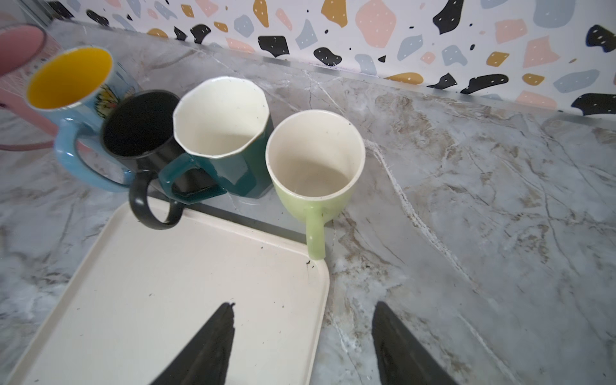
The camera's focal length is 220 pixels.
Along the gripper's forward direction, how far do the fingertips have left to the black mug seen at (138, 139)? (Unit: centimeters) 17.7 cm
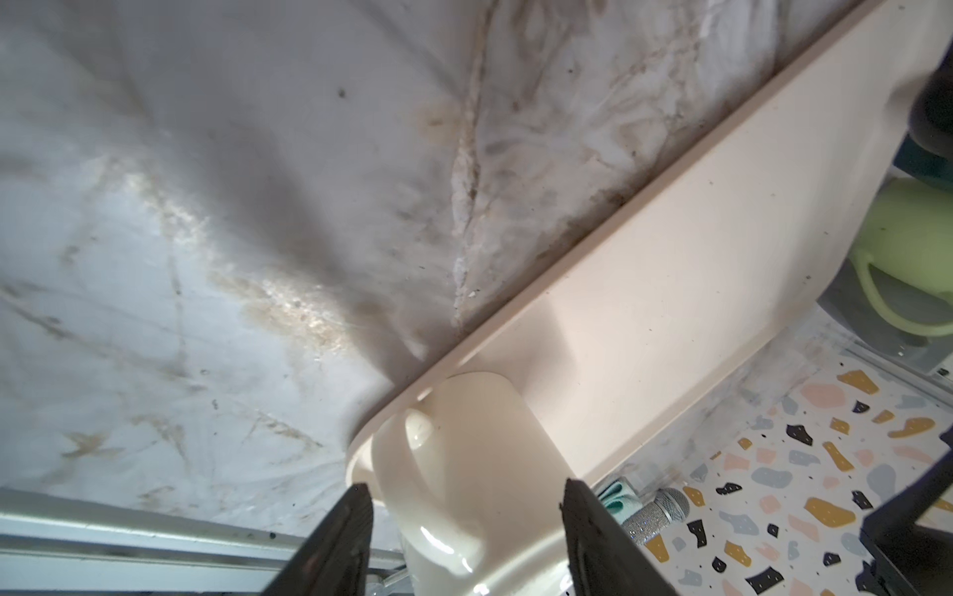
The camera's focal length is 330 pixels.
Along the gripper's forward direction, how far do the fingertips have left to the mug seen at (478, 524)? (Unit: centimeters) 1.3 cm
